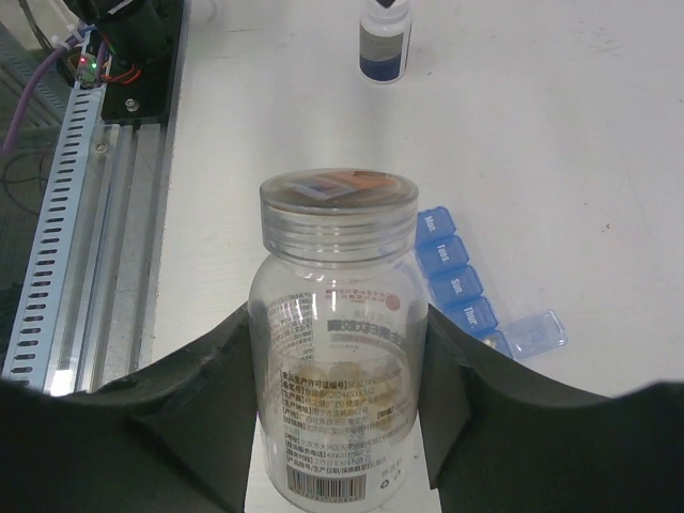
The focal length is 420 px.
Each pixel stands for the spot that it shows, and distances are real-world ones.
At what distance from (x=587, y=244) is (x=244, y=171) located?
32.7 centimetres

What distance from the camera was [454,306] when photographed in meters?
0.332

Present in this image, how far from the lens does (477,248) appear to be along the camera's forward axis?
1.221ft

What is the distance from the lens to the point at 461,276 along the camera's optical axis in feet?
1.114

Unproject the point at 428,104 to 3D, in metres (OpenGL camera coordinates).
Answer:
(0.088, 0.162, -0.433)

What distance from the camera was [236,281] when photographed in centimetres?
36.9

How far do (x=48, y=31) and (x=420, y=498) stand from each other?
2.044 ft

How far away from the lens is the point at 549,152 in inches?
16.01

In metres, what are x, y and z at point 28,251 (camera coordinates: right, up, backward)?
(-0.328, 0.008, -0.428)

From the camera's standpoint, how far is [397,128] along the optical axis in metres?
0.423

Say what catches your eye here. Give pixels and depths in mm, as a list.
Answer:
- pills (342, 398): 103 mm

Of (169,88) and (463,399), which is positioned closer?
(463,399)

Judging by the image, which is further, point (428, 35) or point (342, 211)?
point (428, 35)

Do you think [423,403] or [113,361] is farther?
[113,361]

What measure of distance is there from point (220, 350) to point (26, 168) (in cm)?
48.9

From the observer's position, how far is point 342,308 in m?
0.096

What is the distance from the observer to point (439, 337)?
107 millimetres

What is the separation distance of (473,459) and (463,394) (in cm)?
1.2
